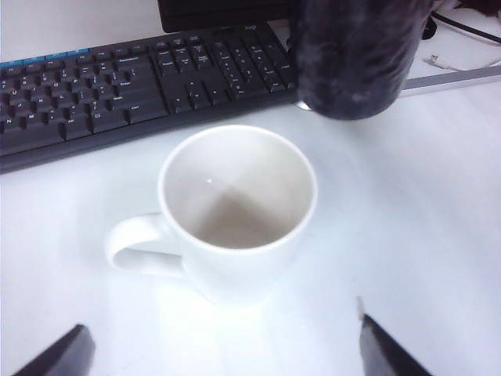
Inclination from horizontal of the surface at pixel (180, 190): 84 degrees
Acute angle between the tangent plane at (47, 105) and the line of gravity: 89 degrees
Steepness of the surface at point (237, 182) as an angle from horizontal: 86 degrees
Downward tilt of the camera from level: 57 degrees
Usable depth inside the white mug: 4.5 inches
